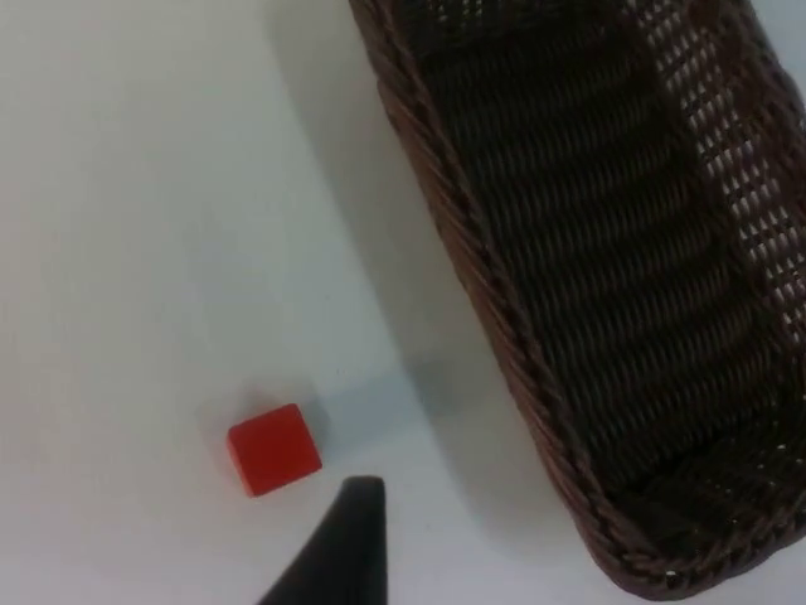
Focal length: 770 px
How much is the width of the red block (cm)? 3.0cm
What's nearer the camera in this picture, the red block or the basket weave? The red block
